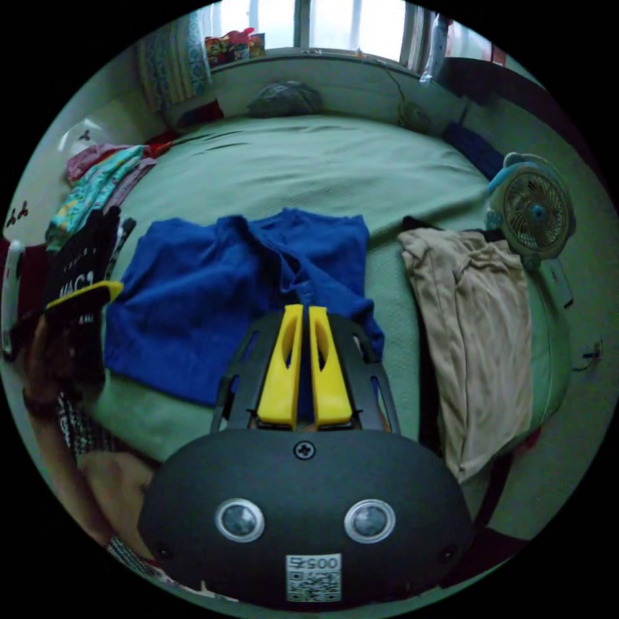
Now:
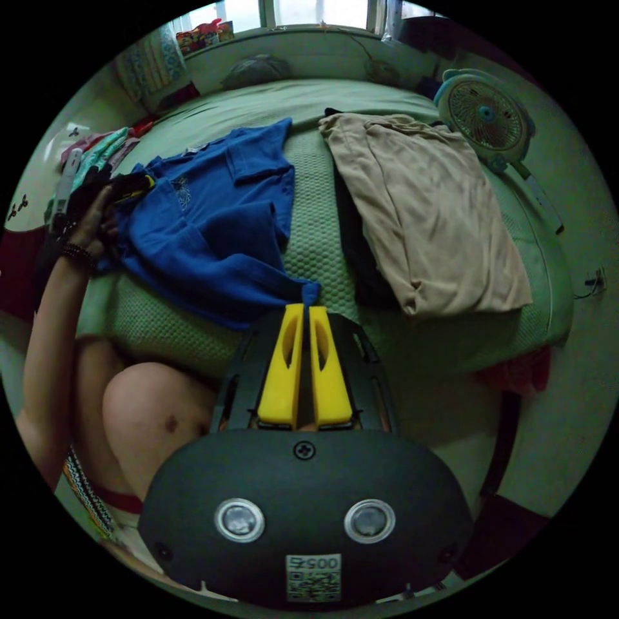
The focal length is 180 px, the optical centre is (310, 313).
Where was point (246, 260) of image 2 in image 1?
hidden
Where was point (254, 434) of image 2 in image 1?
on the gripper
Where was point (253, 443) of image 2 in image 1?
on the gripper
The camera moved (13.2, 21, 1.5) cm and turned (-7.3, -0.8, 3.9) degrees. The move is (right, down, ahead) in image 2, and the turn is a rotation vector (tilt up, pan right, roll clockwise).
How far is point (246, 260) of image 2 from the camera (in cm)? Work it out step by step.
Match in image 1: hidden, so can't triangulate
Depth by eye ≈ 18.1 cm
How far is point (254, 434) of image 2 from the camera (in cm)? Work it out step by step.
Match in image 1: it moves with the camera, so can't triangulate
Depth by eye ≈ 4.8 cm
